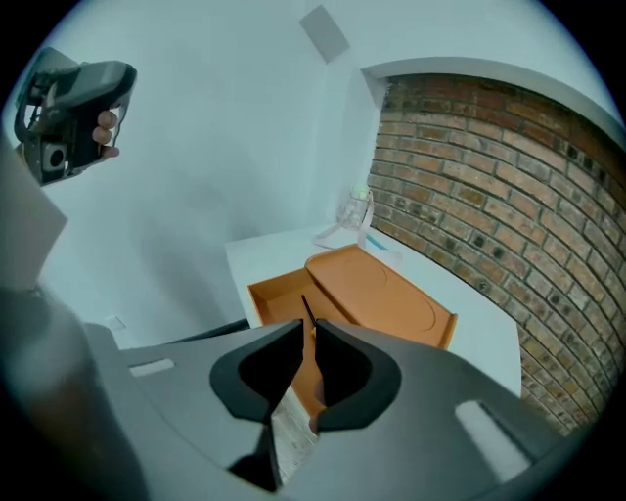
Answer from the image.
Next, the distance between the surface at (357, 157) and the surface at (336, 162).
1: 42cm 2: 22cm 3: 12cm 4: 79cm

3

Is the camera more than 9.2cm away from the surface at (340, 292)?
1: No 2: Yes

2

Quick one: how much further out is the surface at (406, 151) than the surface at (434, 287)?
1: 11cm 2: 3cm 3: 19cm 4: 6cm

1

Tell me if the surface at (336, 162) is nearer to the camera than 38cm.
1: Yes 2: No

2

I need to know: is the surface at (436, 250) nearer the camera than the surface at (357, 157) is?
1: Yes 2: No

1

